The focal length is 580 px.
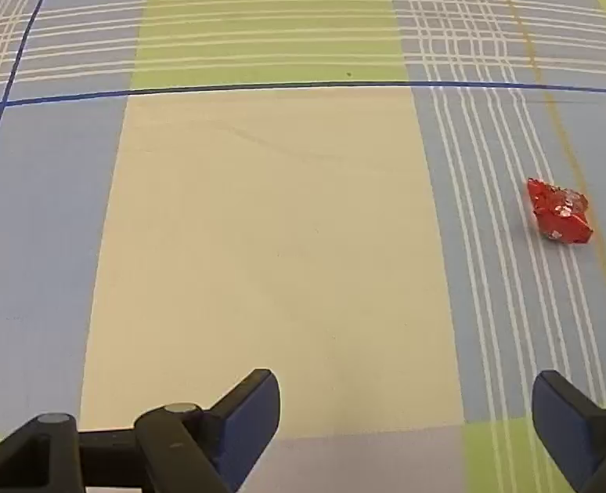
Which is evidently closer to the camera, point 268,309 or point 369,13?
point 268,309

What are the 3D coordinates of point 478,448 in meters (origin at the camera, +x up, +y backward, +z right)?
(-0.075, -0.199, 0.063)

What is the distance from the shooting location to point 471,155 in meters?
0.27

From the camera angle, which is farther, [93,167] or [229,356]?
[93,167]

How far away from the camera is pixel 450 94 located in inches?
11.35

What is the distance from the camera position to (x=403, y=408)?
0.21m

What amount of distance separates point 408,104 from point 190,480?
0.790 feet

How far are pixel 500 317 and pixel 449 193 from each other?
63mm

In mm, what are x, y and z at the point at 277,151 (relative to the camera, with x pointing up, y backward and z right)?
(44, -269, -12)

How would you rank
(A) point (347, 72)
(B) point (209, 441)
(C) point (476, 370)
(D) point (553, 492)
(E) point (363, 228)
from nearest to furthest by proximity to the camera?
(B) point (209, 441), (D) point (553, 492), (C) point (476, 370), (E) point (363, 228), (A) point (347, 72)

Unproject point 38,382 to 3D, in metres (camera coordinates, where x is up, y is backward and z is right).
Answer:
(-0.054, -0.215, -0.108)

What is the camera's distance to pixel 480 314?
22.7cm

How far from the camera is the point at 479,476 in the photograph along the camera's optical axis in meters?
0.19

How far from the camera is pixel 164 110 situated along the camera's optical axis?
0.930 ft

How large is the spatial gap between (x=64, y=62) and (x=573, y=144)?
281 mm

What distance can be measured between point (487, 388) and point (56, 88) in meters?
0.26

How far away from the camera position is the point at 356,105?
284mm

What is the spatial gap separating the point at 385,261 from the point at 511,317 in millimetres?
57

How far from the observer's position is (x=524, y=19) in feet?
1.06

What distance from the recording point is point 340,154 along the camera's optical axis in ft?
0.88

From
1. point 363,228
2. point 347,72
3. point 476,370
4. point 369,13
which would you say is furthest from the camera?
point 369,13

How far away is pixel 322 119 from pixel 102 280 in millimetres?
128
